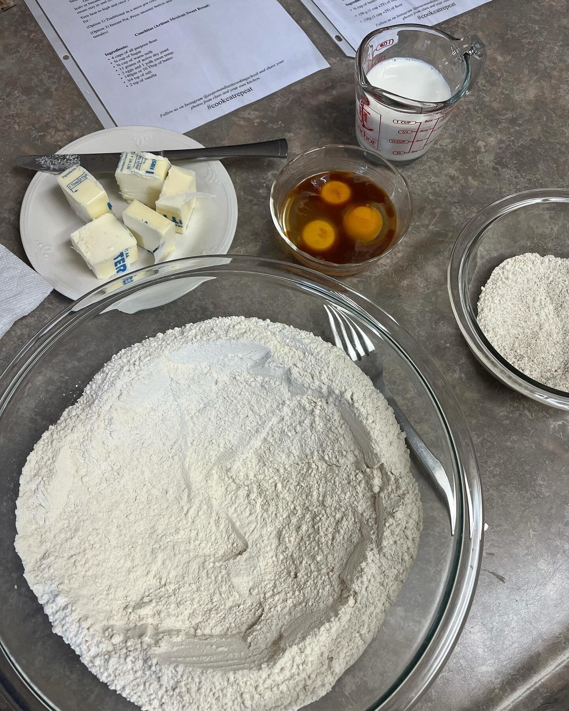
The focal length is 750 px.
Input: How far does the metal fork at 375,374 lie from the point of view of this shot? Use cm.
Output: Looks like 55.7 cm.
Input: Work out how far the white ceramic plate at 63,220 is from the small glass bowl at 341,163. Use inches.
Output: I get 9.4 in.
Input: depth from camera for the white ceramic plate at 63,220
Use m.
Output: Approximately 0.625 m.
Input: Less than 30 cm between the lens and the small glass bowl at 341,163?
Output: no
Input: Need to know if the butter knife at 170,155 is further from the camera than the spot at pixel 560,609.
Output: yes
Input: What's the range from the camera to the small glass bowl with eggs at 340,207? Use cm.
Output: Roughly 62.3 cm from the viewpoint.
